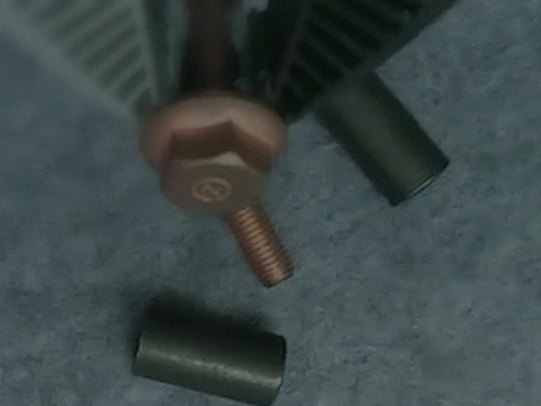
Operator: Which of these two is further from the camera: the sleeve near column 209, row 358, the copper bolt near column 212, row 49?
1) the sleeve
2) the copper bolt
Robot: 1) the sleeve
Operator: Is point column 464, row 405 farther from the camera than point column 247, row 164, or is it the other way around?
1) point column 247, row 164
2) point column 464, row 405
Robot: 2) point column 464, row 405
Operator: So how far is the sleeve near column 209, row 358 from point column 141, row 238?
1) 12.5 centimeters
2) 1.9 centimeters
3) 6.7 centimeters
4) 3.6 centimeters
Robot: 4) 3.6 centimeters
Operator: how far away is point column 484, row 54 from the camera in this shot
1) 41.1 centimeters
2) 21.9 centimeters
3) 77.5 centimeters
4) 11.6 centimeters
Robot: 2) 21.9 centimeters
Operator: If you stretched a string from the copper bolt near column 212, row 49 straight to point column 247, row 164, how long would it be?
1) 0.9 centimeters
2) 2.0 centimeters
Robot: 2) 2.0 centimeters
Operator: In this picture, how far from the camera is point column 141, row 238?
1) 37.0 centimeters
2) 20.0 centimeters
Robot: 2) 20.0 centimeters
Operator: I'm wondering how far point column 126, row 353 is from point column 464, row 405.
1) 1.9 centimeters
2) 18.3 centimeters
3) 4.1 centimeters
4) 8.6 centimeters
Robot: 4) 8.6 centimeters
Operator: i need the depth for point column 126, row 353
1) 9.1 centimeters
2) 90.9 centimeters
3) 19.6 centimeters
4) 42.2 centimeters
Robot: 3) 19.6 centimeters
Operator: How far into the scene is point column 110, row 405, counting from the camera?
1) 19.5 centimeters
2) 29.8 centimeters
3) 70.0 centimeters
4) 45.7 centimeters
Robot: 1) 19.5 centimeters
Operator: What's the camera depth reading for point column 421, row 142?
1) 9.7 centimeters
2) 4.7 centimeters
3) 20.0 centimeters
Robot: 3) 20.0 centimeters
